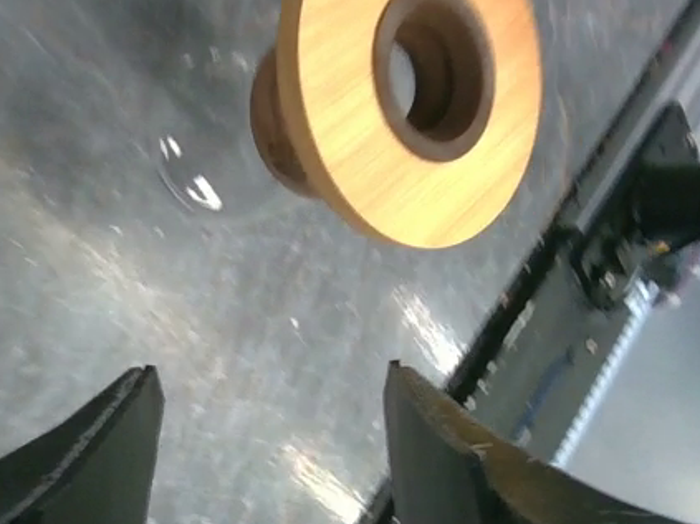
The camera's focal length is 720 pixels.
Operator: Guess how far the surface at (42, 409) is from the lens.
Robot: The camera is 30.4 cm from the surface at (42, 409).
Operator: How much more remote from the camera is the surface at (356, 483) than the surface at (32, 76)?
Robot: by 13.7 cm
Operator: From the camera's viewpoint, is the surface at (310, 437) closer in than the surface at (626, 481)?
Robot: yes
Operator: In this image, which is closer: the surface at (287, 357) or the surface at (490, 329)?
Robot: The closer one is the surface at (287, 357).
